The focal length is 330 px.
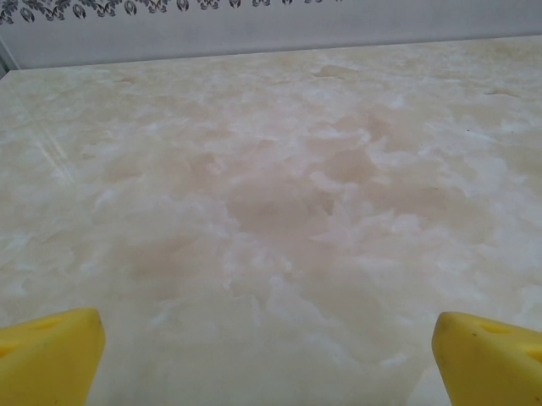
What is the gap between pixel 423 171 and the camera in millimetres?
240

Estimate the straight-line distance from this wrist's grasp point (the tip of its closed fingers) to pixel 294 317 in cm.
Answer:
8.4

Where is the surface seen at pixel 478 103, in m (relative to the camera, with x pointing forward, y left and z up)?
(0.295, -0.190, 0.092)

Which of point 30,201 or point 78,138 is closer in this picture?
point 30,201

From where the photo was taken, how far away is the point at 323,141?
0.269 meters

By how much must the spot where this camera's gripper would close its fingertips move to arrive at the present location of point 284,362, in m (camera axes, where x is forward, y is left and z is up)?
(0.065, -0.008, -0.041)

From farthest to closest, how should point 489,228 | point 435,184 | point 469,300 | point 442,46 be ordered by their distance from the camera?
1. point 442,46
2. point 435,184
3. point 489,228
4. point 469,300

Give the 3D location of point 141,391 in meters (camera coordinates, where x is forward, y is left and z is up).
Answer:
(0.154, 0.058, -0.086)

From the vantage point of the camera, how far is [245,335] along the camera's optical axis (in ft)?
0.553

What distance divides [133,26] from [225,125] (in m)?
0.188

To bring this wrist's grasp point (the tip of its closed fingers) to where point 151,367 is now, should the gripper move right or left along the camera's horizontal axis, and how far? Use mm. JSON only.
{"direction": "left", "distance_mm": 56}

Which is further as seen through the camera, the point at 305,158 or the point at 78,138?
the point at 78,138

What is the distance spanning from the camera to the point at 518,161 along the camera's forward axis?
0.243m

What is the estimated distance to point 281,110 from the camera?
0.990ft

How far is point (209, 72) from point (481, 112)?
0.266 m

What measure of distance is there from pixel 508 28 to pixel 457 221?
1.102ft

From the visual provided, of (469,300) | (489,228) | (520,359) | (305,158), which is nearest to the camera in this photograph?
(520,359)

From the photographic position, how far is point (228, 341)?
167mm

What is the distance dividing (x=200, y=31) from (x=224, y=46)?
3.2cm

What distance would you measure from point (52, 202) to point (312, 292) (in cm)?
19.4

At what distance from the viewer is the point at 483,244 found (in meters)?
0.197

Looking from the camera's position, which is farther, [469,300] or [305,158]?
[305,158]

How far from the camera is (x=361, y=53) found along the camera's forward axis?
371 mm

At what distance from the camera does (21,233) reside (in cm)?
22.0

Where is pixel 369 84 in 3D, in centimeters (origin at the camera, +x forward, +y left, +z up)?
(32.5, -10.2, 11.9)

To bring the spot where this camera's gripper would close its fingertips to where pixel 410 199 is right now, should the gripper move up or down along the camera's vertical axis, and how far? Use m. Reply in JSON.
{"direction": "up", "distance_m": 0.039}
